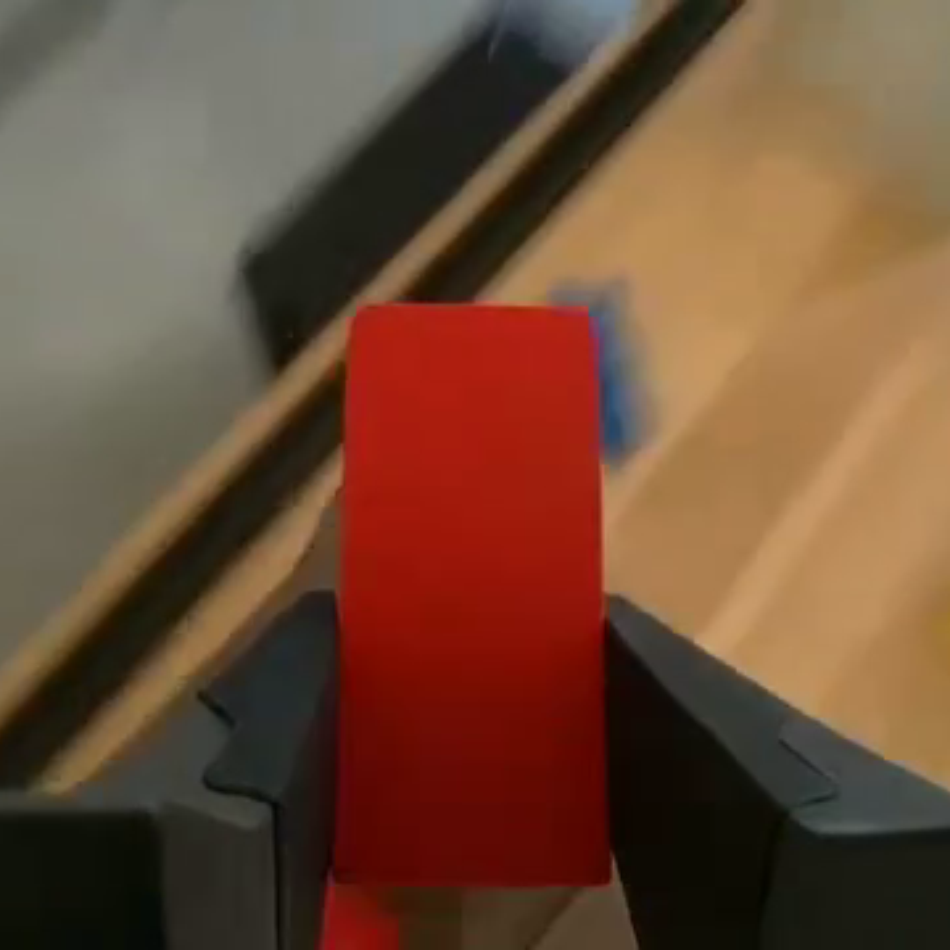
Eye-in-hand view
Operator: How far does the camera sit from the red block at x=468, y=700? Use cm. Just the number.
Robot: 9.1
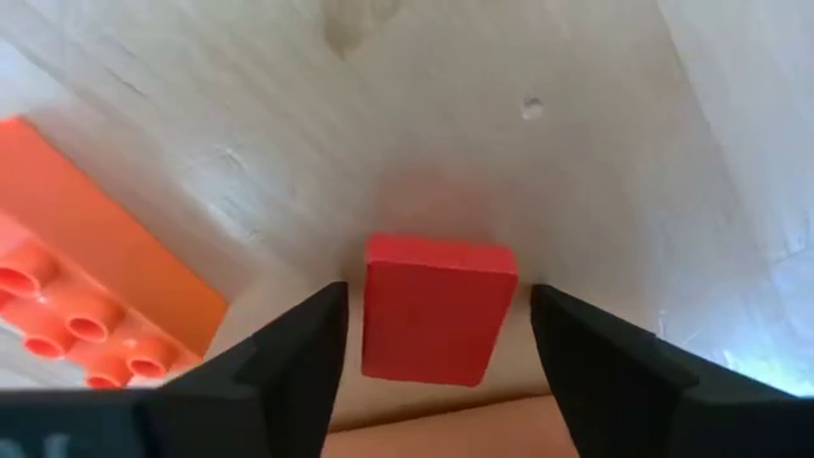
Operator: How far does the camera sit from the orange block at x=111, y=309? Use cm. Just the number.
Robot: 9.3
